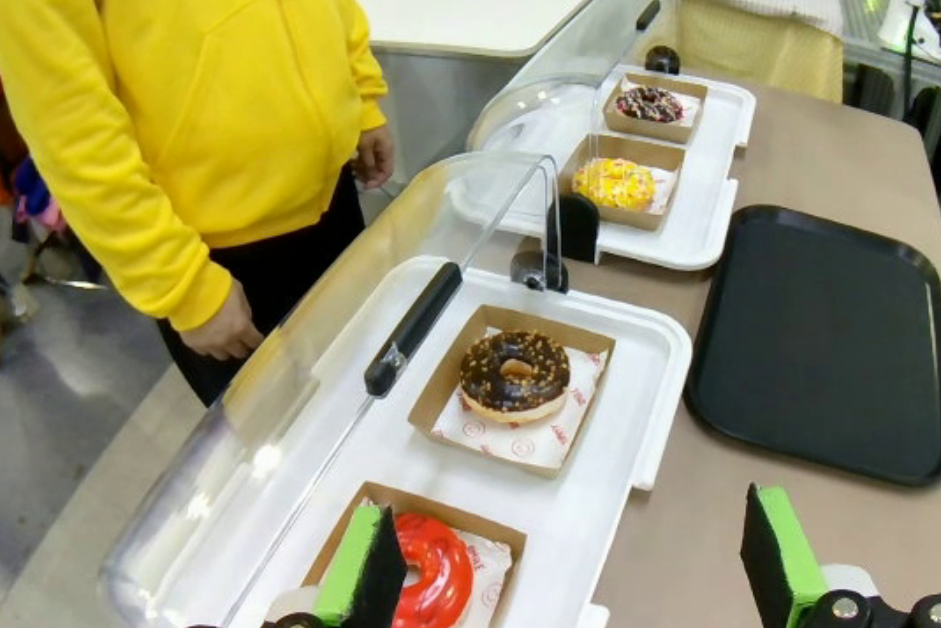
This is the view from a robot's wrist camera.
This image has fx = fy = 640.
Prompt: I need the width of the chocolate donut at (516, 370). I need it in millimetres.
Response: 89 millimetres.

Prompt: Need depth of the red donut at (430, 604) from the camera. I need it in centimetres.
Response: 38.4 centimetres.

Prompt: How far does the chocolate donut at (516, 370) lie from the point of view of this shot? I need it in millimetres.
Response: 531 millimetres.

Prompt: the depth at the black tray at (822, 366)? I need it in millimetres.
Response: 559 millimetres.

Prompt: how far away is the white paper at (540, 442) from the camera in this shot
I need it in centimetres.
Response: 50.7 centimetres.

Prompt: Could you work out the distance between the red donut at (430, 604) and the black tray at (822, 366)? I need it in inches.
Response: 16.2 inches.

